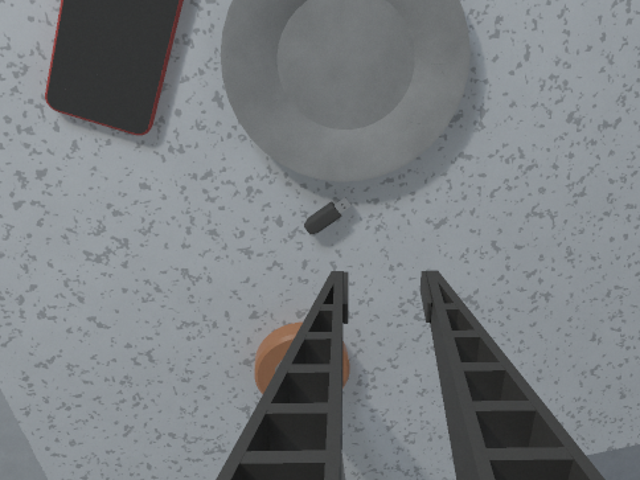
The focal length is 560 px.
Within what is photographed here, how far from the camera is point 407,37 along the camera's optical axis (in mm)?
414

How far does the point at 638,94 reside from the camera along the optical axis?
0.45 meters

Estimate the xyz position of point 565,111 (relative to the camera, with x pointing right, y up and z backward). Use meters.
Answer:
(0.207, 0.108, -0.453)

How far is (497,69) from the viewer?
43.3 cm

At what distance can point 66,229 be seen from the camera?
1.546ft

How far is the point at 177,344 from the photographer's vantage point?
531 mm

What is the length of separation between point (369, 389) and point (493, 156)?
266 mm

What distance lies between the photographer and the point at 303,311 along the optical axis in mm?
524

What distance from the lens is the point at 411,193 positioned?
18.81 inches

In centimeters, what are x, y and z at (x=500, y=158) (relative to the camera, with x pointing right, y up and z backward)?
(15.6, 7.1, -46.8)

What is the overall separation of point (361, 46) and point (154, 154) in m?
0.18

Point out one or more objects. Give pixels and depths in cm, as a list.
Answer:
- plug (325,216): 46.9 cm
- plate (345,53): 41.7 cm
- phone (119,11): 39.1 cm

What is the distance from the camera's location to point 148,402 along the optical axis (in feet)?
1.83

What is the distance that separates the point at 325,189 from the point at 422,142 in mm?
90
